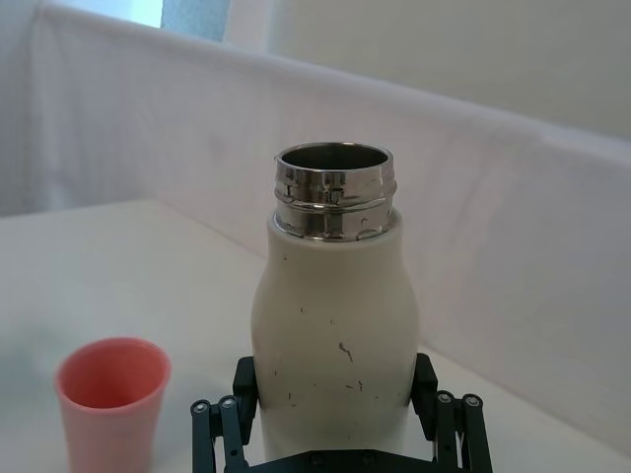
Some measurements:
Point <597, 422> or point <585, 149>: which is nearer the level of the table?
Point <597, 422> is lower.

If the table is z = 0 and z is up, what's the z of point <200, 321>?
It's 0.000 m up.

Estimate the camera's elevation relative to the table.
It's 0.285 m up.

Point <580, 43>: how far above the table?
Its height is 0.392 m.

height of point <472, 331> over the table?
It's 0.053 m up.

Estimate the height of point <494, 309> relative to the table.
It's 0.093 m up.

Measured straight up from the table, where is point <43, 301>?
It's 0.000 m up.

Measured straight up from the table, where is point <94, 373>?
It's 0.064 m up.

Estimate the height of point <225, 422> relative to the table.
It's 0.180 m up.

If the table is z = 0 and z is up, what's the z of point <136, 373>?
Its height is 0.061 m.

